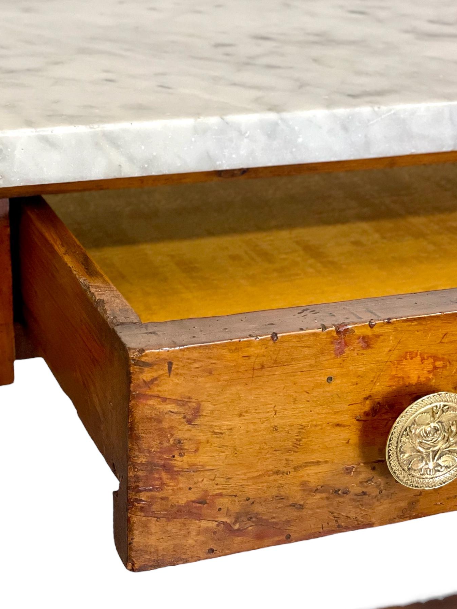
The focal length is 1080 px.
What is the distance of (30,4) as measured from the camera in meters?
0.89

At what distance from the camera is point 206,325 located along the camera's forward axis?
0.56 meters

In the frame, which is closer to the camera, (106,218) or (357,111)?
(357,111)

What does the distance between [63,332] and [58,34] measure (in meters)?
0.26

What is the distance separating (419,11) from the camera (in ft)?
3.07

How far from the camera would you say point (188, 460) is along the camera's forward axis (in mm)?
573

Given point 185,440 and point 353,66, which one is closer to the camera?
point 185,440

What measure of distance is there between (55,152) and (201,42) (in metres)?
0.23

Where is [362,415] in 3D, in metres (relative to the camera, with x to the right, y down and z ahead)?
(0.07, 0.06, 0.61)

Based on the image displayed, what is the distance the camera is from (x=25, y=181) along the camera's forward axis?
0.62 metres

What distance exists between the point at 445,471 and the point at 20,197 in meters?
0.33

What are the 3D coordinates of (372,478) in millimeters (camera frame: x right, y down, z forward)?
(84, 101, 631)

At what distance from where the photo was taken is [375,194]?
3.27ft

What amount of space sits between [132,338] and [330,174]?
1.79 ft

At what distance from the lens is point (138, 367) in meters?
0.53

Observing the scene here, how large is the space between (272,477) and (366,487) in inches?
2.6

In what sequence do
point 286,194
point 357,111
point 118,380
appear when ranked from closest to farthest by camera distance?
1. point 118,380
2. point 357,111
3. point 286,194

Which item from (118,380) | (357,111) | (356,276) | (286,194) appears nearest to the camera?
(118,380)

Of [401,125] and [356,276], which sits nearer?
[401,125]

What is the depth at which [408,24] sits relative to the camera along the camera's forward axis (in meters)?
0.89

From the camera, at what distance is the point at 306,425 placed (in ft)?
1.95

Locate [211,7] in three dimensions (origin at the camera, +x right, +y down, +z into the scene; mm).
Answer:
(-14, -252, 916)

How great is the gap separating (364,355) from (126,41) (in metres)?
0.33
